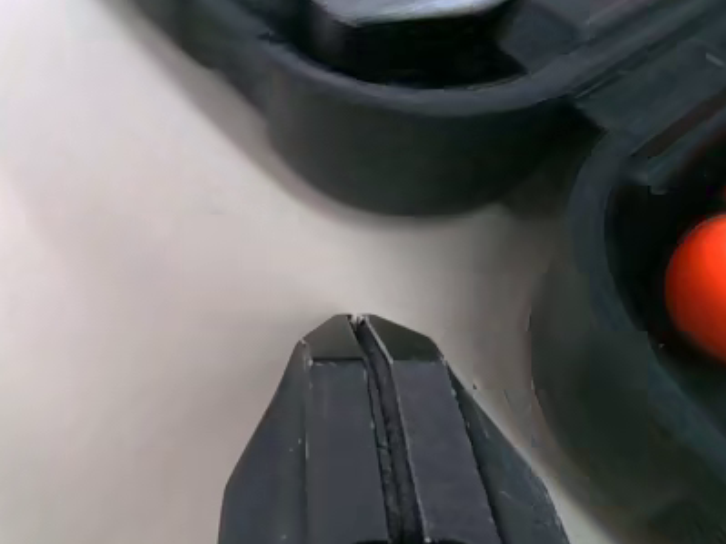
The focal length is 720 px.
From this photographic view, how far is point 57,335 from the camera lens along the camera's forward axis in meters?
0.101

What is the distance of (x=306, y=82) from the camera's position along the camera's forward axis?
101 millimetres

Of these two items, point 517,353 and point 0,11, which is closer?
point 517,353

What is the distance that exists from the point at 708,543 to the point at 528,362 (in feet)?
0.108

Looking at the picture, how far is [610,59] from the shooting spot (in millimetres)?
108

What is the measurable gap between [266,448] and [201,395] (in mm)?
14

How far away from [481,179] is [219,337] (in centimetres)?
4.6

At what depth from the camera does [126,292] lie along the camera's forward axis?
0.106 meters

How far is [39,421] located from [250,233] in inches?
1.69

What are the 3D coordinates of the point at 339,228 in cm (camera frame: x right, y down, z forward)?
(-0.4, -0.7, 11.7)

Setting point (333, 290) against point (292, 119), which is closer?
point (292, 119)

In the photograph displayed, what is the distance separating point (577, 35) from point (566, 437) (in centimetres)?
6.2

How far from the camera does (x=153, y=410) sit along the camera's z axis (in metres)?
0.094

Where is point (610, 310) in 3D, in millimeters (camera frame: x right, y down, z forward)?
(27, 4, 83)

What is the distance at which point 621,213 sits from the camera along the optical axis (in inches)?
3.90

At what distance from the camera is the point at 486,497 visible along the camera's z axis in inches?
2.82

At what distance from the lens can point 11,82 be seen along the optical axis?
5.08 inches

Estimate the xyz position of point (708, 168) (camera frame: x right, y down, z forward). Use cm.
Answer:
(4.9, -1.5, 10.7)

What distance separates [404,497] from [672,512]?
0.103 feet

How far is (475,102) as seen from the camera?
0.100m

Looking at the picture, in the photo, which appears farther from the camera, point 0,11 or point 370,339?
point 0,11
